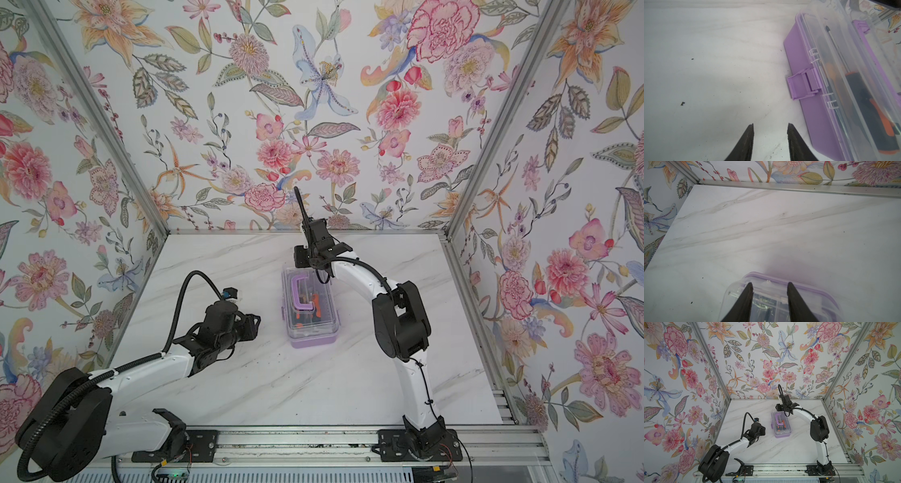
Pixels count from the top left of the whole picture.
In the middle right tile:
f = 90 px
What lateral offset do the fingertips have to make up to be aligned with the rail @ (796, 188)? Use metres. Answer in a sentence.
The sideways correction needed to align the end effector with the rail @ (796, 188) is 0.095 m to the right.

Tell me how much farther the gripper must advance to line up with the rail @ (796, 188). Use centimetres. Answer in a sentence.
The forward distance from the fingertips along the tool axis to the rail @ (796, 188) is 26.5 cm.

